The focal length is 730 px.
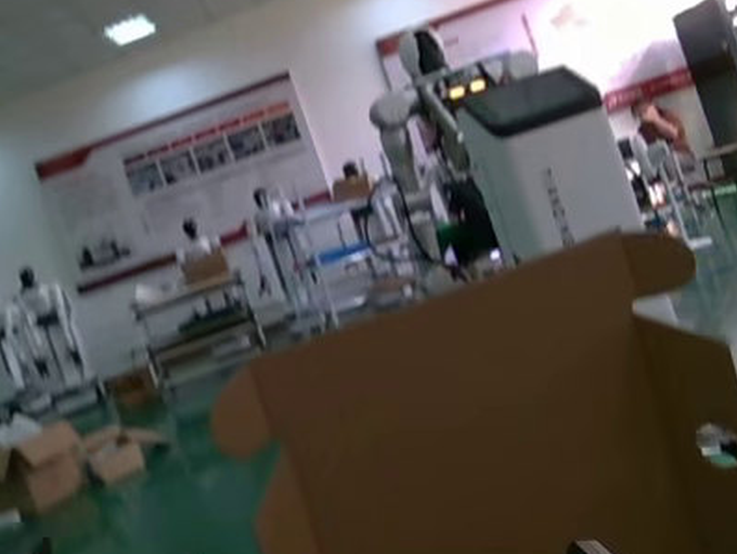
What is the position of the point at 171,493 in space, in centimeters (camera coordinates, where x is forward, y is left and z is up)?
(268.0, 73.9, -81.2)

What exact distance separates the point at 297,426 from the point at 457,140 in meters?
1.437

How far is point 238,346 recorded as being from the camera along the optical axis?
14.732ft

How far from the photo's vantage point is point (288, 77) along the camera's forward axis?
5.108 meters

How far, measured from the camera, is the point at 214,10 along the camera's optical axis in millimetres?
4976

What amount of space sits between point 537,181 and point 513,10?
4.239 meters

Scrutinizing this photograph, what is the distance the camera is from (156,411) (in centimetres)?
400.6

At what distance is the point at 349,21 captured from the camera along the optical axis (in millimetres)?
5190

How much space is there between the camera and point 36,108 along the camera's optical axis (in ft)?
16.034

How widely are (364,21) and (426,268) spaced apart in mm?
3757

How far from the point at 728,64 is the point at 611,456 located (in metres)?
5.313

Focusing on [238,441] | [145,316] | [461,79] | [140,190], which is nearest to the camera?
[238,441]

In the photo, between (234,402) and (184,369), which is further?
(184,369)

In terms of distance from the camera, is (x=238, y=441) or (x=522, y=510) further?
(x=522, y=510)

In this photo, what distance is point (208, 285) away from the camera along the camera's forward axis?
167.64 inches

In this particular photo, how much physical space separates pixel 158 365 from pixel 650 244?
13.286 ft

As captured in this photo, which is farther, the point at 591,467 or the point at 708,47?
the point at 708,47

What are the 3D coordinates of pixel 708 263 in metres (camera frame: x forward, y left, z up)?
(3.852, -1.692, 0.073)

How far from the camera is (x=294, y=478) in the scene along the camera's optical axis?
14.57 inches

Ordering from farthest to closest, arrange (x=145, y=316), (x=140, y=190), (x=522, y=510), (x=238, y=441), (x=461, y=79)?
1. (x=140, y=190)
2. (x=145, y=316)
3. (x=461, y=79)
4. (x=522, y=510)
5. (x=238, y=441)

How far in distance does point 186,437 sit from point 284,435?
3182mm

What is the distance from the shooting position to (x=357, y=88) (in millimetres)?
5165

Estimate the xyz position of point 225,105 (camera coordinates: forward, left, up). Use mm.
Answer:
(5056, 1016, 1218)
